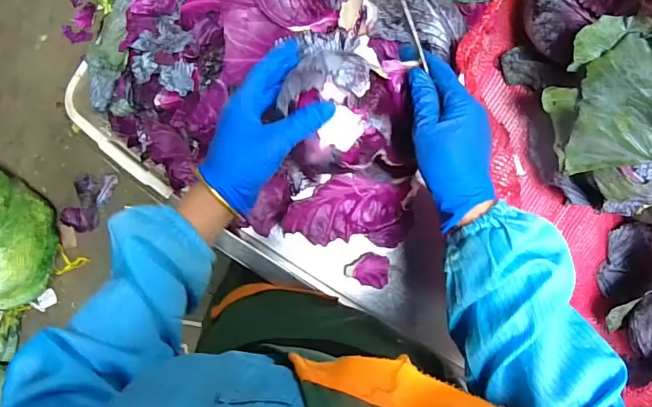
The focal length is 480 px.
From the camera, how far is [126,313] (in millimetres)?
334

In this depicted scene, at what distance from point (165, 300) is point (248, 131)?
0.15m

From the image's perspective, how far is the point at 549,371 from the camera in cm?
31.3

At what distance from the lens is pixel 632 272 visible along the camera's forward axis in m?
0.53

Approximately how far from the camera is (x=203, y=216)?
37.1 centimetres

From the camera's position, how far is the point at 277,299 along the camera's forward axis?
1.551 ft

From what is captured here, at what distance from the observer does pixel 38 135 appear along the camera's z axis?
1.24 meters

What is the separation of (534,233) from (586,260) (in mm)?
242

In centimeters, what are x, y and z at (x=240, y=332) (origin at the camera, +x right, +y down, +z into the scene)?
(-7.8, 11.8, 42.8)

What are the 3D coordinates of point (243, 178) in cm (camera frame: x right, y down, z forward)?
(-6.5, -2.0, 37.7)

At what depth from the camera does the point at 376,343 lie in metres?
0.41

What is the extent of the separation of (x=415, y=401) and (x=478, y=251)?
14.2 cm

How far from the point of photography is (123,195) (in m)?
1.23

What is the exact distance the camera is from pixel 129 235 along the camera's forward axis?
0.34 m

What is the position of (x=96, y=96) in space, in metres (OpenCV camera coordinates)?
(-0.500, -0.239, 0.958)
